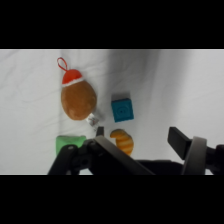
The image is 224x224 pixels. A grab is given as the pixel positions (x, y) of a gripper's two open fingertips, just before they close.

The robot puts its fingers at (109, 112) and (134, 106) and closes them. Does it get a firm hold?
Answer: Yes

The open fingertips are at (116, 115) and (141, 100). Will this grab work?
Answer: No

